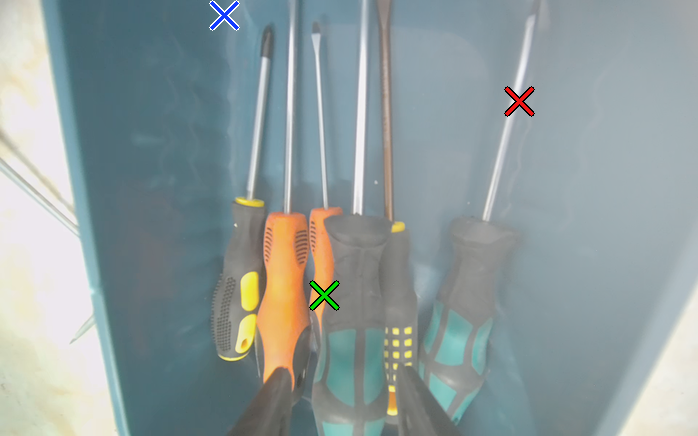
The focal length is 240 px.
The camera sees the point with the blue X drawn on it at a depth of 10.9 centimeters.
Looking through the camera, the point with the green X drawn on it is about 11.5 centimeters away.
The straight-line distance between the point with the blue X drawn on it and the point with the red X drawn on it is 13.2 centimeters.
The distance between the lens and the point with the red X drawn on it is 10.1 centimeters.
